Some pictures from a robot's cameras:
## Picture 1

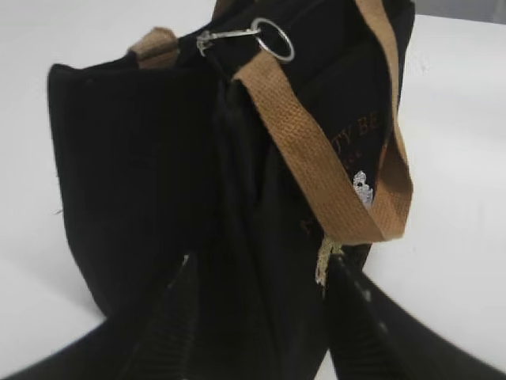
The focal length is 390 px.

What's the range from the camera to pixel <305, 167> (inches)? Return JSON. {"result_in": 7.1}
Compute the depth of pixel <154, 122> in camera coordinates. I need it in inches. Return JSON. {"result_in": 6.5}
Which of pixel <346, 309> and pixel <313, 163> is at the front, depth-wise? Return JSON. {"result": "pixel <346, 309>"}
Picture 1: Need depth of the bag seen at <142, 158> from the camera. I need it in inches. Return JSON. {"result_in": 6.8}
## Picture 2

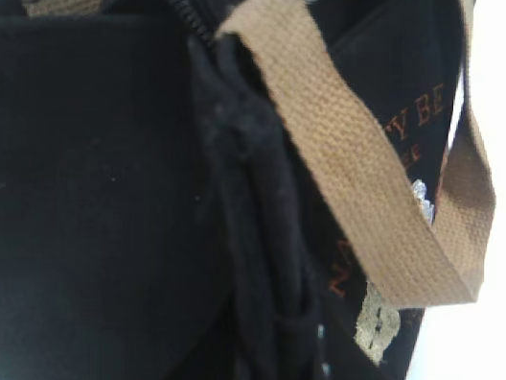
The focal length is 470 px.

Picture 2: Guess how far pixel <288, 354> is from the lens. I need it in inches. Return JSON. {"result_in": 3.4}
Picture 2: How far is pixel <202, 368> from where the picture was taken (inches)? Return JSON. {"result_in": 3.1}
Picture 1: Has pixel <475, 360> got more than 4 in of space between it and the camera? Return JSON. {"result": false}
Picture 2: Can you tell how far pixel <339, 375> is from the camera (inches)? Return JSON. {"result_in": 3.0}
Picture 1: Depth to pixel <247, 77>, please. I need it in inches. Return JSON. {"result_in": 6.3}
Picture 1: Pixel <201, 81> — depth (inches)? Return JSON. {"result_in": 6.3}
